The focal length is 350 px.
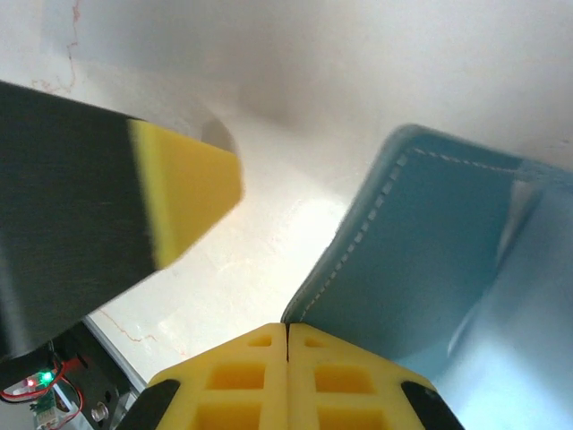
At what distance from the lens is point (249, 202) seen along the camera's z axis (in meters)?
0.158

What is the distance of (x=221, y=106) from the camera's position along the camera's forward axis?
0.156 meters

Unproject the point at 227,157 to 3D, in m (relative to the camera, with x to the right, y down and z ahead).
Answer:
(-0.017, -0.018, 0.107)

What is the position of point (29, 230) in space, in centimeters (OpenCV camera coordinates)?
(-5.4, 0.3, 7.3)

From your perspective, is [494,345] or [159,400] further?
[494,345]

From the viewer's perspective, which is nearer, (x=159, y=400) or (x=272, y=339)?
(x=159, y=400)

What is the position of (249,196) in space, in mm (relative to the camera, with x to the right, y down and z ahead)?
(-16, -8, 157)

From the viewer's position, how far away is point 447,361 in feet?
0.393

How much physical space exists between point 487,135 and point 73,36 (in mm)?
226

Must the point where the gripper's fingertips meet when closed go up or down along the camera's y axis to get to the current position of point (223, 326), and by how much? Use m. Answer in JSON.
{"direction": "down", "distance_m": 0.025}

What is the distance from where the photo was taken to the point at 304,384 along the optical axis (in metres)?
0.062

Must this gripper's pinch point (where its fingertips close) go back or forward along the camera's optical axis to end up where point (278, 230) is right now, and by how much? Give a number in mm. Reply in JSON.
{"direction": "forward", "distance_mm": 58}

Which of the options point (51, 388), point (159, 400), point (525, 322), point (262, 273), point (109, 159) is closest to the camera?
point (159, 400)

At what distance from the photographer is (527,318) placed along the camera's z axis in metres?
0.107

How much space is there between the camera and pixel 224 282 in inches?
6.96

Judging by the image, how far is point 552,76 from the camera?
0.093 m

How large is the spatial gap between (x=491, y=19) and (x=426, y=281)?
0.252 ft

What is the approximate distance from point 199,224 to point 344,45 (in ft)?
0.261

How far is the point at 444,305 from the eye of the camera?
0.110 m

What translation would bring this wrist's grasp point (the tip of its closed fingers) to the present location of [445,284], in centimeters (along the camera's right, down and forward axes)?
(4.8, -1.2, 1.3)

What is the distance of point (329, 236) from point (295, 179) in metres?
0.027

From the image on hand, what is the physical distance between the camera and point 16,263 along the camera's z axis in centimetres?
7.2

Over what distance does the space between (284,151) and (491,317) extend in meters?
0.094

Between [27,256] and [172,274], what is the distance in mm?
128

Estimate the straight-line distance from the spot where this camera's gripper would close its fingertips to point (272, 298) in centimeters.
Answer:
6.8

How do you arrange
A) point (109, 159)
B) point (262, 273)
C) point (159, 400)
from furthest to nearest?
point (262, 273) > point (109, 159) > point (159, 400)

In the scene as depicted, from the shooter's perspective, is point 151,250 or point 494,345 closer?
point 151,250
